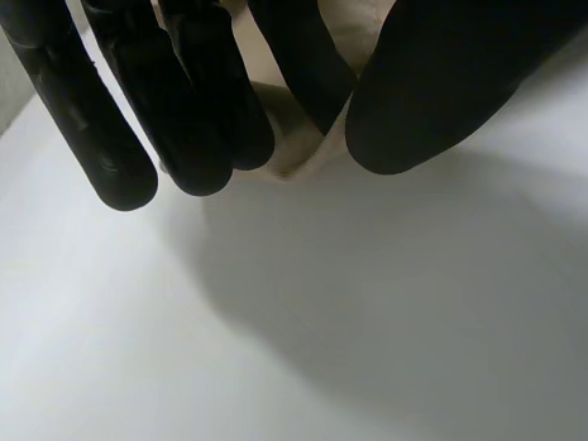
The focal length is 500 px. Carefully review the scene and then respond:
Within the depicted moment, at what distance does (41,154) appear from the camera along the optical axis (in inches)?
16.39

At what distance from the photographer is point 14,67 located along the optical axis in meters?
0.48

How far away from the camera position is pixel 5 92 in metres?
0.48

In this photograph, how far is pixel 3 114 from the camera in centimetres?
48.9

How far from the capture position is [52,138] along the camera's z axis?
0.42m
